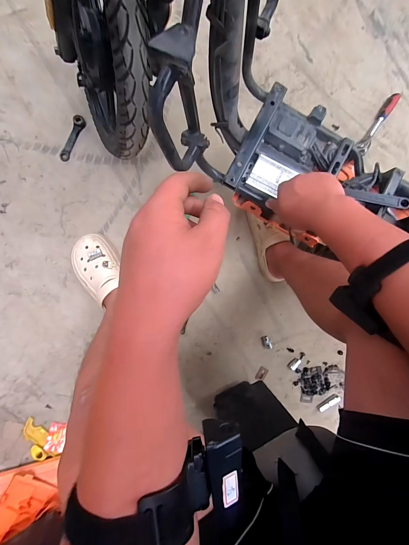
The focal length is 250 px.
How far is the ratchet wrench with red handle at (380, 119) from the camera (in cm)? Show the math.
Edge pixels: (398, 93), (359, 151)
Real size: about 23.1 cm
Size in the image = sqrt((398 - 359)^2 + (151 - 93)^2) = 70 px
Distance = focal length * real size / size in the image = 250 * 23.1 / 70 = 82.5 cm
